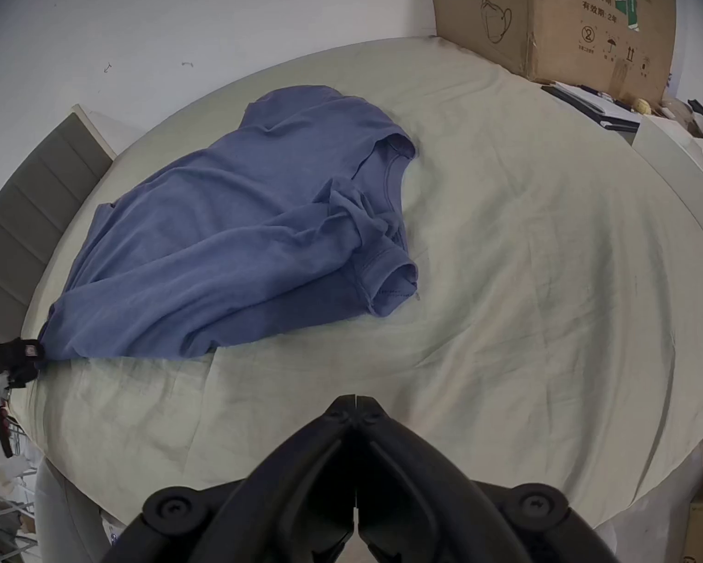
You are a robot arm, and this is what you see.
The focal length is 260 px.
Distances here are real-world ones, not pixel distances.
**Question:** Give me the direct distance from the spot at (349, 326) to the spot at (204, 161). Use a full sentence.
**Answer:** Measured point to point, the spot at (349, 326) and the spot at (204, 161) are 12.5 in apart.

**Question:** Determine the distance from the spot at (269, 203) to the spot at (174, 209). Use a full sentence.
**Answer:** Going straight from the spot at (269, 203) to the spot at (174, 209) covers 6.0 in.

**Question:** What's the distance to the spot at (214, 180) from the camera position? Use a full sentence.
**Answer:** The distance between the lens and the spot at (214, 180) is 10.9 in.

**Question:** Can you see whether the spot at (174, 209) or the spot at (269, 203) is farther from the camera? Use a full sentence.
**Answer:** Between the spot at (174, 209) and the spot at (269, 203), the greater distance from the camera belongs to the spot at (174, 209).

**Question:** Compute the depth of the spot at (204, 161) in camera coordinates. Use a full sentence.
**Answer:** The spot at (204, 161) lies at roughly 12.1 in from the camera.

